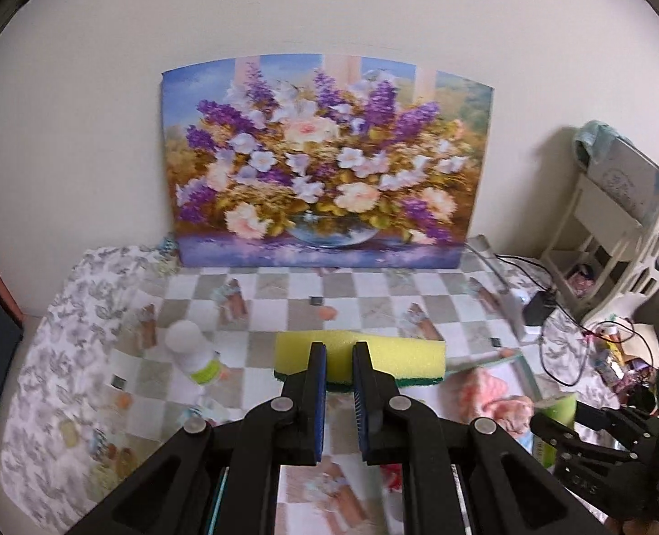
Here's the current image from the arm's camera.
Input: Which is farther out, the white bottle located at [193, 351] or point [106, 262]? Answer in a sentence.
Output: Point [106, 262] is deeper.
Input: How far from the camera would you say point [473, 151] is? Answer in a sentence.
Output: It's 441 mm away.
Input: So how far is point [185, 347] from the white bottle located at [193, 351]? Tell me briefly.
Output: Looks like 11 mm.
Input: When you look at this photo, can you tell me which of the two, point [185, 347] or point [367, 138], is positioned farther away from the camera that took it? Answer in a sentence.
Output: It's point [367, 138].
